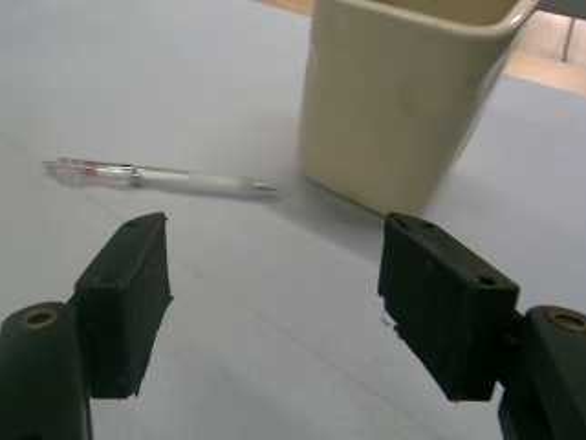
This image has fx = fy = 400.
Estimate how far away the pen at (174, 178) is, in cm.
26.0
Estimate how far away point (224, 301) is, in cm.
19.2
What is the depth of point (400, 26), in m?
0.150
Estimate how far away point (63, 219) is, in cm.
23.0
